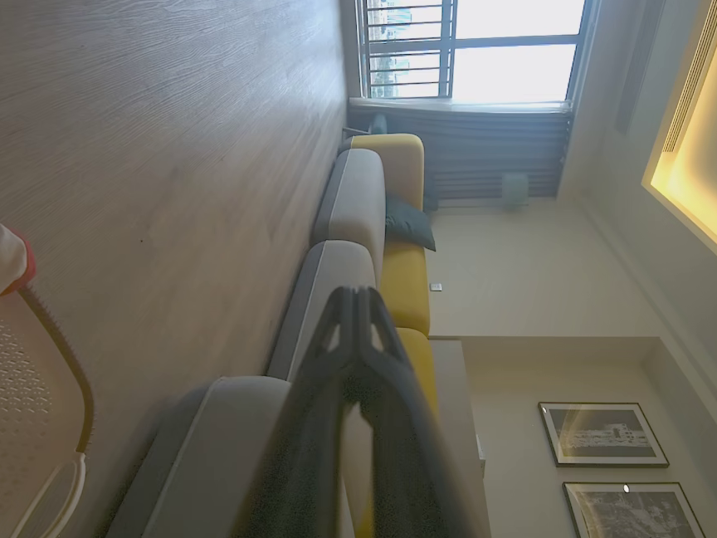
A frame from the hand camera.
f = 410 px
Q1. Which is at a greater distance from the camera, the spot at (626, 342) or the spot at (50, 226)? Reply in plain English.
A1. For the spot at (626, 342) versus the spot at (50, 226), the deeper object is the spot at (626, 342).

Q2. distance between the spot at (50, 226) and the spot at (508, 332)? Reply in plain English.
A2. From the spot at (50, 226) to the spot at (508, 332) it is 2.6 m.

Q3. At what distance from the camera does the spot at (410, 308) appear? Reply in plain English.
A3. As far as I can tell, the spot at (410, 308) is 2.4 m from the camera.

